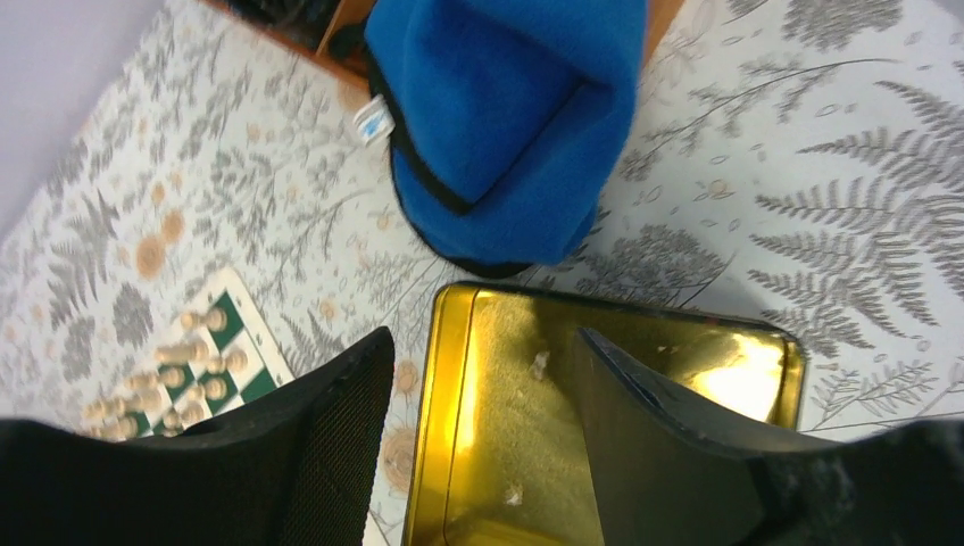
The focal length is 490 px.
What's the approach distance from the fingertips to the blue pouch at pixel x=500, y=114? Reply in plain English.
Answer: The axial distance from the jaws to the blue pouch at pixel x=500, y=114 is 4.1 inches.
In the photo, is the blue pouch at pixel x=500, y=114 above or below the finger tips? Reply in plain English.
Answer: The blue pouch at pixel x=500, y=114 appears above the finger tips in the photo.
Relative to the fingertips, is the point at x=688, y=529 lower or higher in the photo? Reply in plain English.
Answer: In the photo, the point at x=688, y=529 appears lower than the fingertips.
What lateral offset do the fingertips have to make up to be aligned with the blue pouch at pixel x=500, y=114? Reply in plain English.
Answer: With respect to the gripper tips, the lateral displacement of the blue pouch at pixel x=500, y=114 is 0.3 inches to the right.
